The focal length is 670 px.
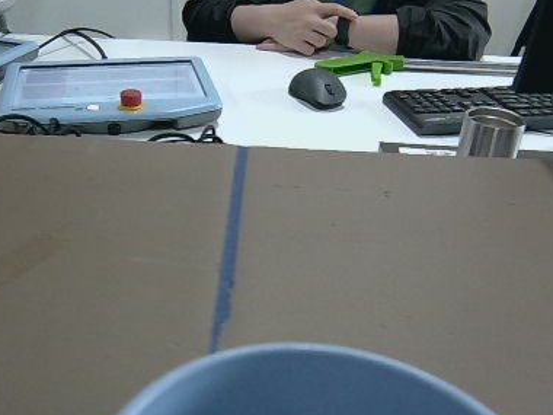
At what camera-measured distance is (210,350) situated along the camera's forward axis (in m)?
0.379

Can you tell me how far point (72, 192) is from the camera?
528mm

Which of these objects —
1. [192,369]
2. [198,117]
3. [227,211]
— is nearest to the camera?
[192,369]

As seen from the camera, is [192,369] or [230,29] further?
[230,29]

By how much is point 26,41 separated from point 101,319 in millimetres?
831

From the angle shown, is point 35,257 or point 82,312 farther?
point 35,257

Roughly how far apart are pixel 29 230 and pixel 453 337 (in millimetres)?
299

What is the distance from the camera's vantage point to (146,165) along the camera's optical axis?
580 mm

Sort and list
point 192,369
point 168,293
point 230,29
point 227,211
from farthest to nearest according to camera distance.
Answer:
point 230,29 > point 227,211 > point 168,293 > point 192,369

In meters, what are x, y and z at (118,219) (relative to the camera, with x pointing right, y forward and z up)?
(-0.119, 0.500, -0.009)

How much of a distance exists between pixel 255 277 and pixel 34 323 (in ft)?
0.470

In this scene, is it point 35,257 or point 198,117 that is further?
point 198,117

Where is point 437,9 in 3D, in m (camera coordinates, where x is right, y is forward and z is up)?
(0.279, 1.208, 0.344)

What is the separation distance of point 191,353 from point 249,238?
129mm

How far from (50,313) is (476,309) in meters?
0.265

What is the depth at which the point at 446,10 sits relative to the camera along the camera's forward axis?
3.956ft

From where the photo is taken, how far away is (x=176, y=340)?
38.5 cm

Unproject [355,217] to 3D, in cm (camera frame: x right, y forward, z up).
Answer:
(6.1, 52.3, -0.8)

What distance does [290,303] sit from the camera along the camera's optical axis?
423mm

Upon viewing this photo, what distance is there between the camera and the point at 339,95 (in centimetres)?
100.6

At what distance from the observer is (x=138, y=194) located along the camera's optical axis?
533 mm

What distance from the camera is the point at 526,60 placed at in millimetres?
674

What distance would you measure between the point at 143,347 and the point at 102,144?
28.3 centimetres
